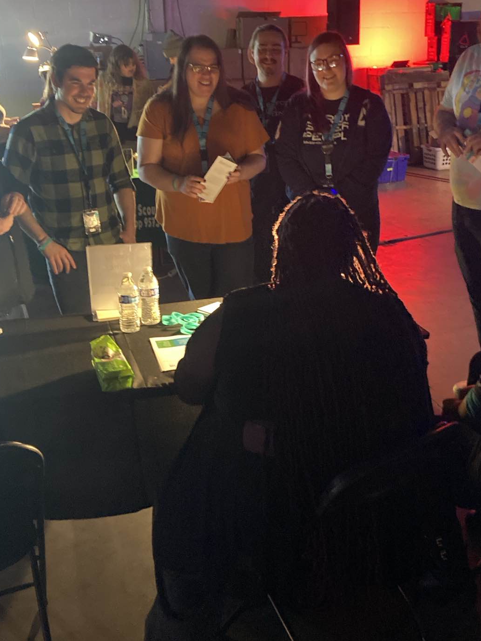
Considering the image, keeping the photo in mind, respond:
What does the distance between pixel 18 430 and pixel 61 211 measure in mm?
1168

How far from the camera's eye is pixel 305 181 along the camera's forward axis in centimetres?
286

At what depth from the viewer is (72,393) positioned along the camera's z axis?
1.59 m

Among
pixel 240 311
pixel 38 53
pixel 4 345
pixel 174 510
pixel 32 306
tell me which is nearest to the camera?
pixel 240 311

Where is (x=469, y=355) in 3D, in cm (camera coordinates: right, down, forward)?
(114, 17, 315)

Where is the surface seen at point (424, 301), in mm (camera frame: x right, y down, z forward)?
(1122, -119, 3827)

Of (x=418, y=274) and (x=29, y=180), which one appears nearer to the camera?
(x=29, y=180)

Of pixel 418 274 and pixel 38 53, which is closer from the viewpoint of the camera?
pixel 418 274

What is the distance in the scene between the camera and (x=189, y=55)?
7.94 feet

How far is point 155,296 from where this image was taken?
196cm

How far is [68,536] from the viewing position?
2.12 metres

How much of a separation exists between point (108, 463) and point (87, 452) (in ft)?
0.25

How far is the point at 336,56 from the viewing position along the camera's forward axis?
2.67 meters

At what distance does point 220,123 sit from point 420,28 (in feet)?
22.2

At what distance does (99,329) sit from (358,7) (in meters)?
6.59

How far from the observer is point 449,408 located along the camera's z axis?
5.79 ft

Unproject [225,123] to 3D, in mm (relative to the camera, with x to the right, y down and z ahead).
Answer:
(-63, -813, 2571)

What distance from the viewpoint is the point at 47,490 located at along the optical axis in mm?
1756

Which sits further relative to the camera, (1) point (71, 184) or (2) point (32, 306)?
(2) point (32, 306)

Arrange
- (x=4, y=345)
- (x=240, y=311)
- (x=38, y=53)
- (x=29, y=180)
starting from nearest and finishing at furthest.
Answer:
1. (x=240, y=311)
2. (x=4, y=345)
3. (x=29, y=180)
4. (x=38, y=53)

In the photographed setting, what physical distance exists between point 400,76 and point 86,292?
6.39 meters

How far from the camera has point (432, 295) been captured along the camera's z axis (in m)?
3.91

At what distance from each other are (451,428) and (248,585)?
579 mm
